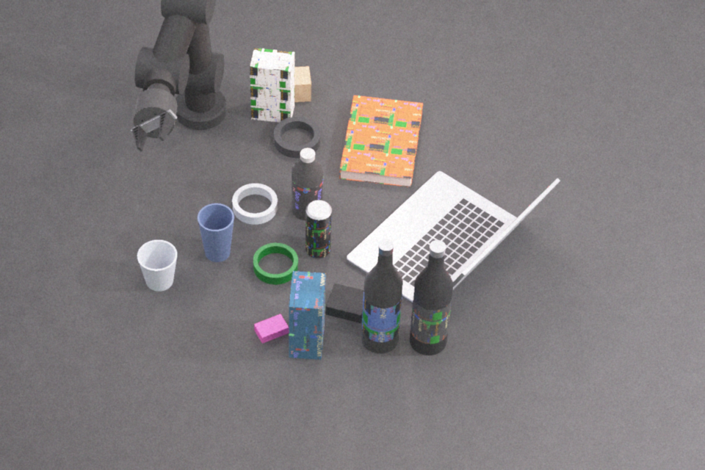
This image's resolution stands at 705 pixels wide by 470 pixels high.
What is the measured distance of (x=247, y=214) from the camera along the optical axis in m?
3.692

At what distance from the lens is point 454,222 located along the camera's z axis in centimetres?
370.8

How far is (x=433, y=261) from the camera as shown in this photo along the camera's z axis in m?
3.303

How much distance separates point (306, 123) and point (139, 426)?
85.7 cm

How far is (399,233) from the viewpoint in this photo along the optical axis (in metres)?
3.684

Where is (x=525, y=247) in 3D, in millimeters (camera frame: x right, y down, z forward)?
(368, 27, 3684)

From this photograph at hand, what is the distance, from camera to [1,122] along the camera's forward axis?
12.720ft

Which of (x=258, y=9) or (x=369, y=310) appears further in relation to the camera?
(x=258, y=9)

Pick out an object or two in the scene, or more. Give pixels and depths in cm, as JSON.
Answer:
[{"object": "can", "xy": [318, 229], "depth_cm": 357.2}]

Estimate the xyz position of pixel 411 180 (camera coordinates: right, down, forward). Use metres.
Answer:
(0.130, -0.120, 3.798)

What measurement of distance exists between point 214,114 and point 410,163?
455mm

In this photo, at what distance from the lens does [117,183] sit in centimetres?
377.0

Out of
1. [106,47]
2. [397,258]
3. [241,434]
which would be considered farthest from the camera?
[106,47]

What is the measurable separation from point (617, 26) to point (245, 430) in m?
1.437

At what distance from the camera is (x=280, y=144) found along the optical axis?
382.5cm

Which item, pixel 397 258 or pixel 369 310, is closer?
pixel 369 310

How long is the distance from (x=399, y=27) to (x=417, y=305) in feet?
3.133

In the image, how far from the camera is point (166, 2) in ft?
11.685
